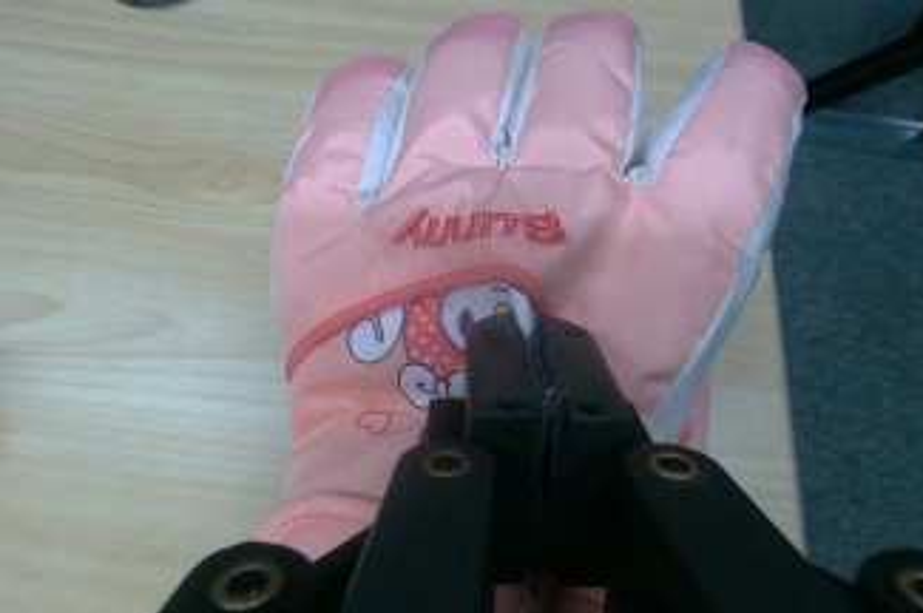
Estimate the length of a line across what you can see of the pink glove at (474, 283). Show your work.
Real span ≈ 10.3 cm
Edge pixels: (278, 274), (746, 297)
Apparent span = √((746 - 278)² + (297 - 274)²) = 469 px
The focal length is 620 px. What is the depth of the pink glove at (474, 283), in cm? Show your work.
Depth = focal length · real span / apparent span = 620 · 10.3 / 469 = 13.6 cm
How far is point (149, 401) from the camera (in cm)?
17.6
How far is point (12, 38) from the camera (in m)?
0.24
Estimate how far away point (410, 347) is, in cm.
12.6
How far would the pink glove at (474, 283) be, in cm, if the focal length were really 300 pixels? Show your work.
Depth = focal length · real span / apparent span = 300 · 10.3 / 469 = 6.6 cm
